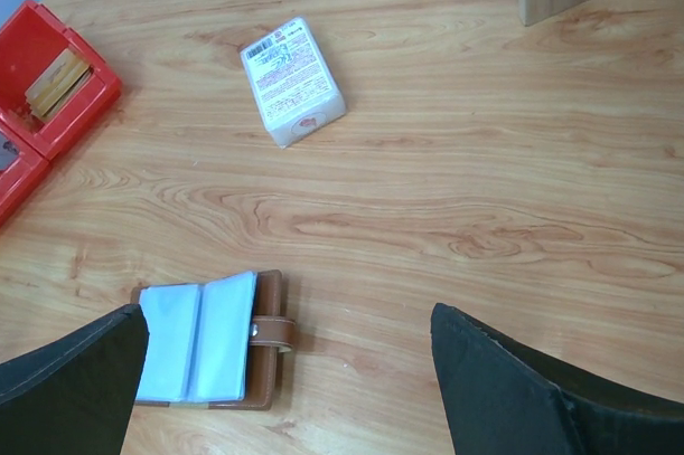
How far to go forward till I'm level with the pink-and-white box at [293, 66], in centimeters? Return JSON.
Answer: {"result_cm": 32.4}
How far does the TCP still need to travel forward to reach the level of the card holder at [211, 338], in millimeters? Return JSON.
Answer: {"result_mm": 112}
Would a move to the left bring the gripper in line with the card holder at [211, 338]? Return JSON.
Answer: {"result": true}
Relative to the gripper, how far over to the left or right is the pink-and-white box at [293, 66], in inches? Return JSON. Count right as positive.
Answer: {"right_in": 0.4}
